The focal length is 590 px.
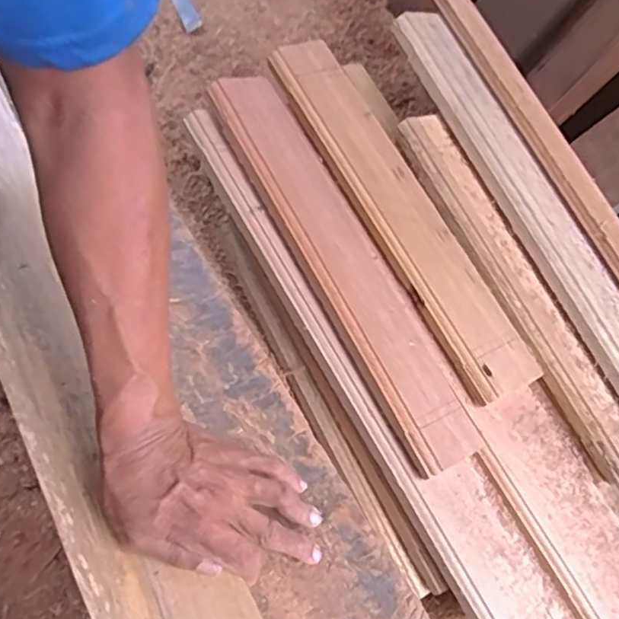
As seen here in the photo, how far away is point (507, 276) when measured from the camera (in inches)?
27.94

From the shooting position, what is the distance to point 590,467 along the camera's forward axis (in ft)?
2.137

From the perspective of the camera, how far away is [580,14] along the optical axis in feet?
2.566

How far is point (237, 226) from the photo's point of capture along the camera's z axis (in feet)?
2.332

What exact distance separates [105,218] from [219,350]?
0.732 ft

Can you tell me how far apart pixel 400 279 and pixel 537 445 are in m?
0.249

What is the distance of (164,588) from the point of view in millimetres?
403

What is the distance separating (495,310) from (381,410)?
189mm

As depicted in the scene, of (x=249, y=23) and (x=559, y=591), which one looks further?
(x=249, y=23)

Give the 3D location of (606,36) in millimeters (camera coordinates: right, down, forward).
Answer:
(352, -315, 738)

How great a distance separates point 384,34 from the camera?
1073 mm

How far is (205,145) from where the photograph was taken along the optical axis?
730mm

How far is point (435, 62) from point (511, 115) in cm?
11.9

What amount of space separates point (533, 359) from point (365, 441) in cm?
21.9

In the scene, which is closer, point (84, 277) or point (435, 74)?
point (84, 277)

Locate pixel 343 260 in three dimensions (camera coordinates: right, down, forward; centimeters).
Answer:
(3.9, -4.9, 66.7)

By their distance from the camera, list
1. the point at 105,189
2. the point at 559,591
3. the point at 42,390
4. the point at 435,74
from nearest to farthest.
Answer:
the point at 105,189 < the point at 42,390 < the point at 559,591 < the point at 435,74

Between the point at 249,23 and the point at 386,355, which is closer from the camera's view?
the point at 386,355

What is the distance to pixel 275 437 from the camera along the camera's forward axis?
0.516 m

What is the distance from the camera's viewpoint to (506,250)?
0.729m

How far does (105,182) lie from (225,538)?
240 mm

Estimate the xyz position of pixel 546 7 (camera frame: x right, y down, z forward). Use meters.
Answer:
(0.319, -0.395, 0.848)

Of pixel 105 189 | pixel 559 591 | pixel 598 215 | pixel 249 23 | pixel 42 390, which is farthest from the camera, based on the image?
pixel 249 23
